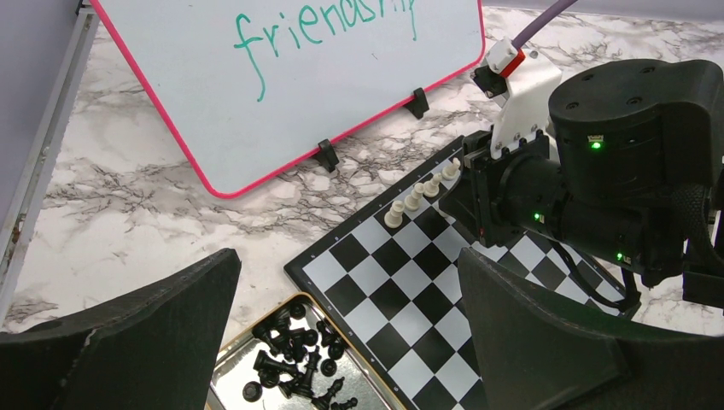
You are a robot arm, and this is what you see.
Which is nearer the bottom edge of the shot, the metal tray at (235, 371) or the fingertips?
The metal tray at (235, 371).
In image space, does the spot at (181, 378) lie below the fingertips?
Yes.
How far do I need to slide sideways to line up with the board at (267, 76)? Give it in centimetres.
Left: 8.9 cm.
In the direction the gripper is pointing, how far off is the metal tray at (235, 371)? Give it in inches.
About 0.9 in.
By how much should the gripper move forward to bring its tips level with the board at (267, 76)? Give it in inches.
About 10.3 in.
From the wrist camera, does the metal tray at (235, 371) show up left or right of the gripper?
Left.
